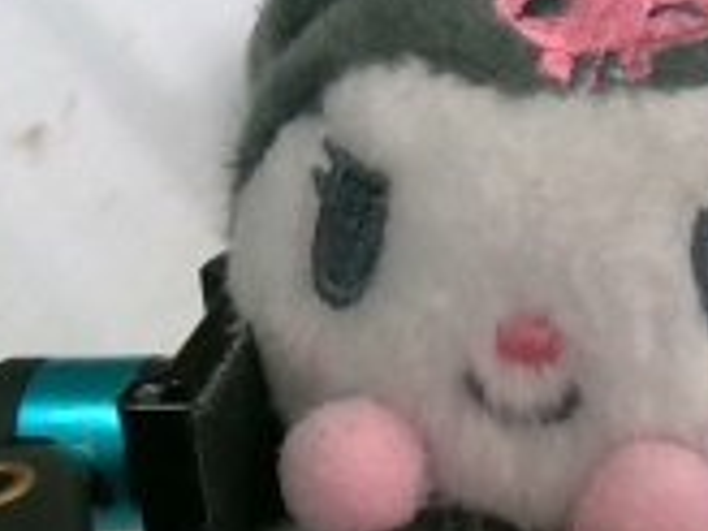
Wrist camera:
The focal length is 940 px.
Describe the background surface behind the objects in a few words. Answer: A plain whitish surface
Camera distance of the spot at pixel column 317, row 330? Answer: 8.1 centimetres
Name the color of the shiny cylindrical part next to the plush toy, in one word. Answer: Teal
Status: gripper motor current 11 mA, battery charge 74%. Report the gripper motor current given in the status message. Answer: 11 mA
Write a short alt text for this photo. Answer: Close-up of a smiling plush face
